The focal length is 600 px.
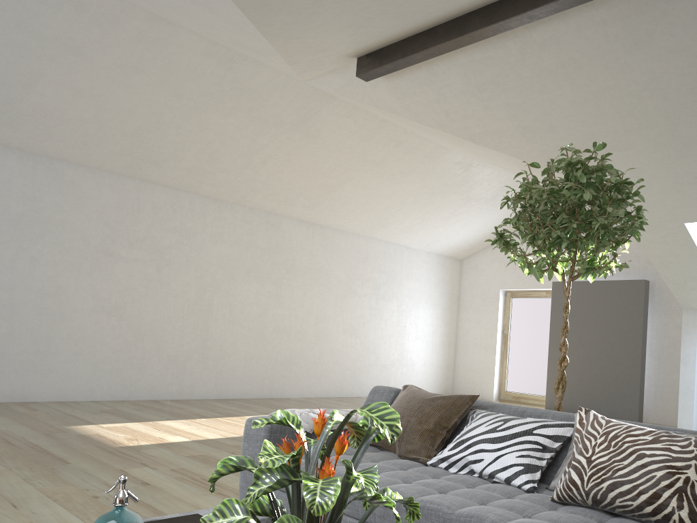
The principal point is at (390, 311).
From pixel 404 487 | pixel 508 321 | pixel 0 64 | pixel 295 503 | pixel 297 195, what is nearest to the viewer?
pixel 295 503

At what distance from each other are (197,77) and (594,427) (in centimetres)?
557

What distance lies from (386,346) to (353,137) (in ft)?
14.1

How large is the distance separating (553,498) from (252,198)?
7269 millimetres

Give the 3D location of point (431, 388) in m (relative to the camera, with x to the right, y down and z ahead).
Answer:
(0.80, 1.50, 11.78)

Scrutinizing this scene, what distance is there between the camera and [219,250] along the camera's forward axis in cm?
843

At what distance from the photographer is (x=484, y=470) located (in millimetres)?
2426

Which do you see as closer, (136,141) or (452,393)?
(136,141)

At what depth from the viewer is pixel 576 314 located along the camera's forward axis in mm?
10226

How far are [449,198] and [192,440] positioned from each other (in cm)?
609

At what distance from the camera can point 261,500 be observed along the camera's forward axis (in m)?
1.14

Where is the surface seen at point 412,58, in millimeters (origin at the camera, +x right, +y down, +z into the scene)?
(200, -2250, 5381)

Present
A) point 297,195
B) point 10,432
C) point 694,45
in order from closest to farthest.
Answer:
point 694,45, point 10,432, point 297,195

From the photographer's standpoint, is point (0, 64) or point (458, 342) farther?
point (458, 342)

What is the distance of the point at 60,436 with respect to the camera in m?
4.84

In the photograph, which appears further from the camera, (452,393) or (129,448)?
(452,393)

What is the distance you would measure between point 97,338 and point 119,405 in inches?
35.1

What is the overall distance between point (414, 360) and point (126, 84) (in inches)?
275

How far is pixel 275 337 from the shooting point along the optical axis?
9133mm

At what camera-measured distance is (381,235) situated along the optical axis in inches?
415

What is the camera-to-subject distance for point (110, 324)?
291 inches

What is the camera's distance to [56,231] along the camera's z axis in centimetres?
693

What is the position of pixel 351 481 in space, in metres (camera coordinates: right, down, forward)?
(-0.07, 0.31, 1.11)
